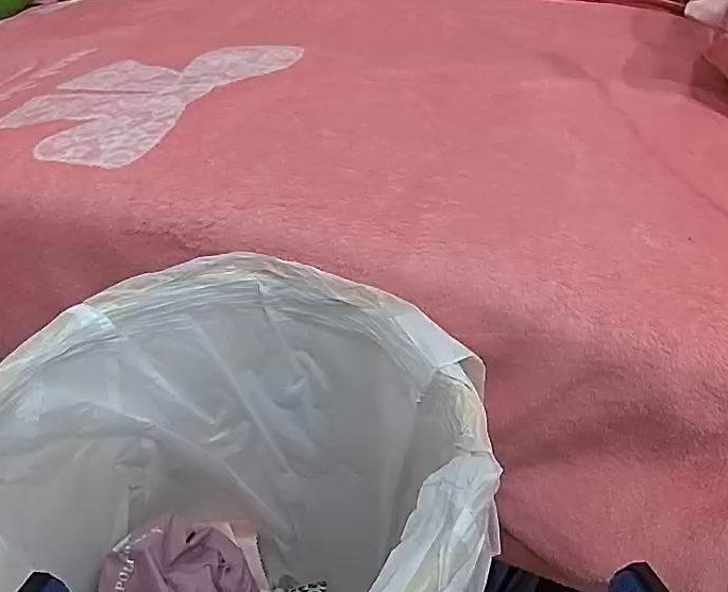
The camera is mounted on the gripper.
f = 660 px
The spot at column 692, row 379 has a depth from the camera of 28 cm.
Measured from the camera, the spot at column 239, row 41 is 64 cm away.
Along the camera's viewing axis, the spot at column 455, row 46 is 59 cm out.
The spot at column 565, row 26 is at a depth of 66 cm.
From the look of it, the spot at column 606, row 504 is 31 cm from the camera.
In this image, the depth of the spot at column 496, row 253 is roughly 33 cm.
From the look of it, the spot at column 258, row 310 is 36 cm from the camera.
